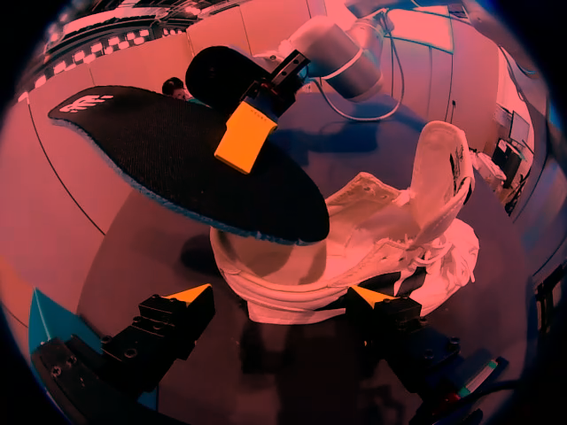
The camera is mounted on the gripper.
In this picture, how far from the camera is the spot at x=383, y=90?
1.482m
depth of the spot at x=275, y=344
0.159m
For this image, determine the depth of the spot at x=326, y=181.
0.306m
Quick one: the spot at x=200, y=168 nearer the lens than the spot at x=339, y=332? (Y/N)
Y
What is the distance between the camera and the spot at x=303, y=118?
0.526m
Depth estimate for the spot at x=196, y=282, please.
0.220m
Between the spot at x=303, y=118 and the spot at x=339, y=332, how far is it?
0.564m
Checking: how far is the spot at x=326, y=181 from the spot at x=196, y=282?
0.253m
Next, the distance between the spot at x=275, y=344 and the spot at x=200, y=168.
0.175m
